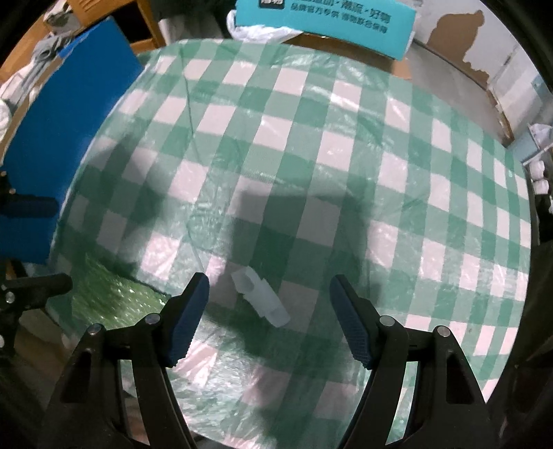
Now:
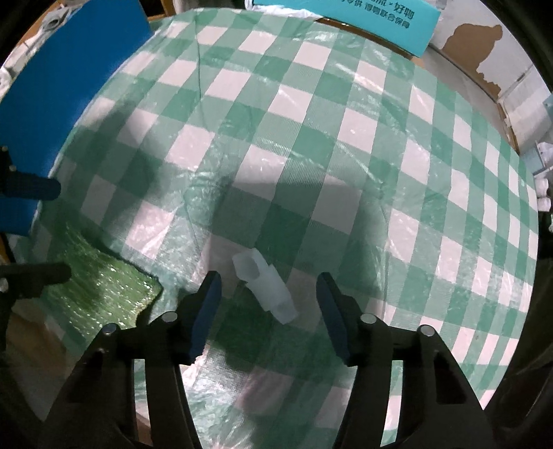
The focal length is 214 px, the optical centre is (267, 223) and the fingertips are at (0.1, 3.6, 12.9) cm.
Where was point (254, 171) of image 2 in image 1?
[244, 199]
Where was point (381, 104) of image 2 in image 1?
[357, 122]
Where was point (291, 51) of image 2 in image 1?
[270, 80]
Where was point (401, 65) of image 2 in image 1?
[376, 78]
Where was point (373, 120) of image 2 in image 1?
[350, 139]
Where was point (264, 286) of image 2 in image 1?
[258, 297]
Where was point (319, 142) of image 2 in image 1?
[300, 167]
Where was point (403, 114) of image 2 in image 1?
[379, 128]
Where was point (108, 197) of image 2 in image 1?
[120, 229]
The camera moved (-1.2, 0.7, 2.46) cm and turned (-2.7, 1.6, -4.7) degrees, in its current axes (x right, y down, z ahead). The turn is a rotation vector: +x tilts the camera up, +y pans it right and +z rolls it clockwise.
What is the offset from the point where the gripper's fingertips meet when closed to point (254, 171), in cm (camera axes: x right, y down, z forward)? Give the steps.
Match in image 1: (244, 199)
Lens distortion: small
With the camera's turn undone = (244, 199) rotated by (2.7, -1.6, 4.7) degrees = (240, 187)
Parallax in y = 187 - 171 = 16 px
Pixels from centre = 187 - 223 = -36 px
Depth = (focal length · move down - pixels from centre · move ahead) / parallax = (214 · 0.7 - (-36) · 2.46) / 16 = (149.8 - (-88.56)) / 16 = 238.36 / 16 = 14.9 cm
Right of the camera = (x - centre x) · depth / focal length = (254 - 267) · 14.9 / 214 = -0.9 cm
Down from the camera = (y - centre y) · depth / focal length = (171 - 223) · 14.9 / 214 = -3.6 cm
Offset = (right, down, depth) - fingertips = (-0.9, -3.6, 14.9) - (0.1, 3.6, 12.9) = (-1.0, -7.2, 2.0) cm
Would closing now pinch that exact spot? no
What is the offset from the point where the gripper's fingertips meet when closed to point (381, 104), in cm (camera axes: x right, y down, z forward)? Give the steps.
Match in image 1: (357, 122)
Lens distortion: too large to triangulate
Depth by eye ≈ 15.0 cm
Right of the camera ≈ 10.2 cm
Down from the camera ≈ -10.6 cm
Offset = (right, down, depth) - fingertips = (10.2, -10.6, 15.0) - (0.1, 3.6, 12.9) = (10.1, -14.2, 2.1) cm
Would closing now pinch that exact spot? no
